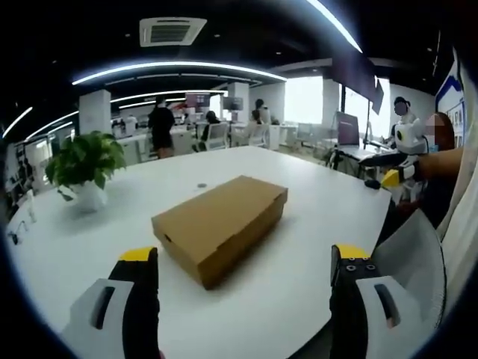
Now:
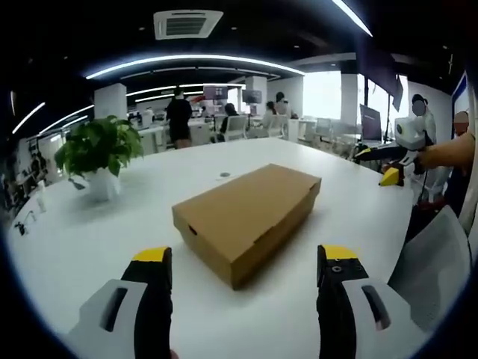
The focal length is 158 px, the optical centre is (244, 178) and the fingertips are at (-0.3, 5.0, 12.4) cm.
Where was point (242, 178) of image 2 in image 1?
[215, 190]
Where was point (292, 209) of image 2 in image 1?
[254, 218]
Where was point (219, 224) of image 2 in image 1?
[189, 233]
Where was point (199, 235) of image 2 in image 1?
[172, 242]
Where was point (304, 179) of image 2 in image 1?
[270, 190]
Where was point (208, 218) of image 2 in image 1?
[182, 227]
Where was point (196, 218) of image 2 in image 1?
[171, 227]
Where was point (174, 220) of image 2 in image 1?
[153, 229]
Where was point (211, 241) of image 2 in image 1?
[182, 247]
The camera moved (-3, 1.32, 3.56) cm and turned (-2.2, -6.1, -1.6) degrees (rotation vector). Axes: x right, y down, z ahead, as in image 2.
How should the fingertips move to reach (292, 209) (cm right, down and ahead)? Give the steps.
Same point in image 1: (254, 218)
Lens distortion: too large to triangulate
Depth by eye ≈ 24.9 cm
Right of the camera ≈ 7.8 cm
Down from the camera ≈ 5.1 cm
From the fingertips = (right, down, depth) - fingertips = (7.8, 5.1, 24.9) - (-0.3, 5.0, 12.4) = (8.1, 0.1, 12.5) cm
Would the fingertips close on that exact spot? no
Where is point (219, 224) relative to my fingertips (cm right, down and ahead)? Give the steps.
Same point in image 1: (189, 233)
Lens distortion: too large to triangulate
Depth by eye ≈ 21.6 cm
Right of the camera ≈ -3.6 cm
Down from the camera ≈ 6.6 cm
From the fingertips = (right, down, depth) - fingertips = (-3.6, 6.6, 21.6) - (-0.3, 5.0, 12.4) = (-3.3, 1.6, 9.2) cm
Would the fingertips close on that exact spot? no
